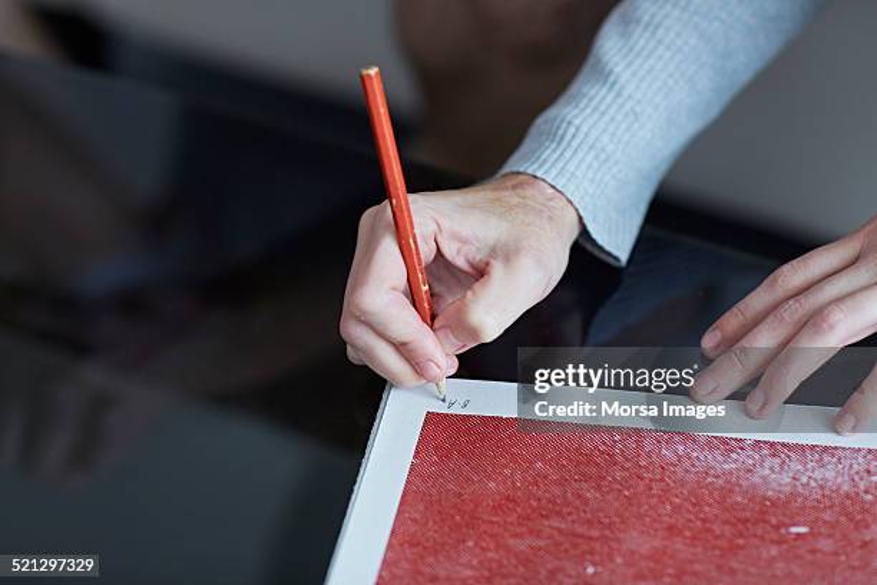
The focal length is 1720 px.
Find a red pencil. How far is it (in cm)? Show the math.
Position in the image: (397, 197)
Edge pixels: (368, 68), (443, 397)
Apparent size = √((443 − 368)² + (397 − 68)²) = 337 px
True size ≈ 15.5 cm
Depth = focal length × true size / apparent size = 1720 × 15.5 / 337 = 79.1 cm
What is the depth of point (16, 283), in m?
0.962
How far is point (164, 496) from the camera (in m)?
0.830
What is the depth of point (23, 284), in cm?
96.3
